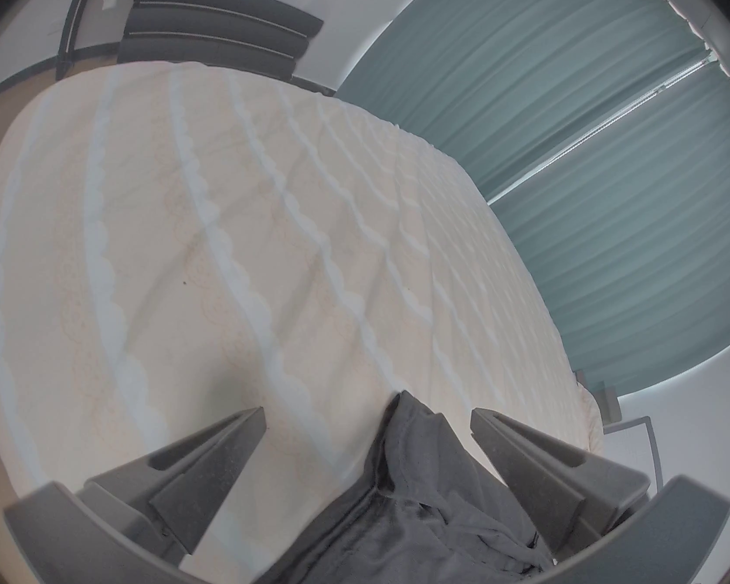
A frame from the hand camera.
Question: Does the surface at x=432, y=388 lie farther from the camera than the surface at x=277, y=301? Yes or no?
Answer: Yes.

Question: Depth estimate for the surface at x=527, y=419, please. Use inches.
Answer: 12.4 in.

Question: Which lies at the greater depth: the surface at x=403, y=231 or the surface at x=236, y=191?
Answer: The surface at x=403, y=231.

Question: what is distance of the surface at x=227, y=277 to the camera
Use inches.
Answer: 5.1 in.

